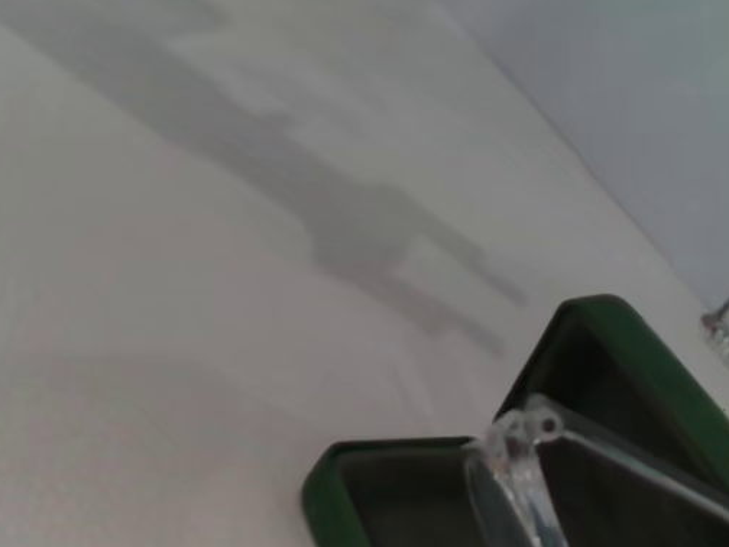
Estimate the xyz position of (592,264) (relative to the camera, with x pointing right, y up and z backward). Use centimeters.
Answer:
(12.4, 0.5, -47.3)

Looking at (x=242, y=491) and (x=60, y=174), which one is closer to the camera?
(x=242, y=491)

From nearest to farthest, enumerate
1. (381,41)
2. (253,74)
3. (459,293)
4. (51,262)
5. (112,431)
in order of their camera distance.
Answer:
(112,431), (51,262), (459,293), (253,74), (381,41)

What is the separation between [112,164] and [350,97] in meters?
0.192

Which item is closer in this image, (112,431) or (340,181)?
(112,431)

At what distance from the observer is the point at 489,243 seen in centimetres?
42.2

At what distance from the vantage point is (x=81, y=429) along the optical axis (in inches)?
8.46

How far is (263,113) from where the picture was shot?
0.400 meters

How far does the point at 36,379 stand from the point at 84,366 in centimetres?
1.3

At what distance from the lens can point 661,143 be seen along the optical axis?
21.35 inches

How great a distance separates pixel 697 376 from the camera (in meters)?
0.436

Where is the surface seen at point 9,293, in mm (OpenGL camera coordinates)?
(-92, -5, -236)

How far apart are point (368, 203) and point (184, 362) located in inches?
6.17

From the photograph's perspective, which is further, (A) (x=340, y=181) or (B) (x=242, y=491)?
(A) (x=340, y=181)

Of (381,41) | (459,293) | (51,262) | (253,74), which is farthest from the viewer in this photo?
(381,41)

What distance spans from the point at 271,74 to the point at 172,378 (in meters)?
0.232

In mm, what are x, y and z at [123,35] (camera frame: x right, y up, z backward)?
(-104, 103, -384)

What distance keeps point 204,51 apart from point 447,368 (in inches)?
7.85

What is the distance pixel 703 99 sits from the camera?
0.521 m

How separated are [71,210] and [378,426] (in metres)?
0.115

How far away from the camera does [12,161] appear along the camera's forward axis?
10.93 inches

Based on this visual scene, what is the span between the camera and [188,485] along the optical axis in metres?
0.219

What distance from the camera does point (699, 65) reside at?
0.524 m
